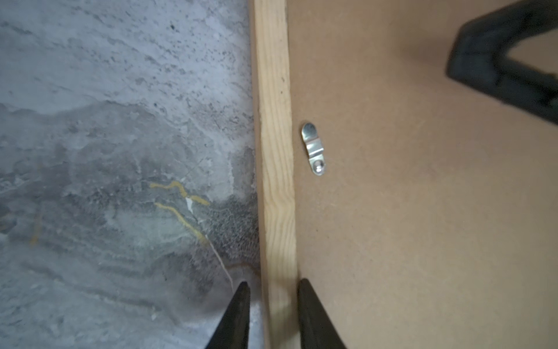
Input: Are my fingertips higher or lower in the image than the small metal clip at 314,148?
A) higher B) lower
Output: B
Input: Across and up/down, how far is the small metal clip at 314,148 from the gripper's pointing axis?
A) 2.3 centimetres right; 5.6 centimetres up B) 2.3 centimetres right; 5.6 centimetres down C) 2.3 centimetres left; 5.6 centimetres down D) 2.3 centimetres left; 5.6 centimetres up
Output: A
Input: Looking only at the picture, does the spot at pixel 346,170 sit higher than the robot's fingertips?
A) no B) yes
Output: B
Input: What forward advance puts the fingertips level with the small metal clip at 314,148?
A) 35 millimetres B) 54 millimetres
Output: A
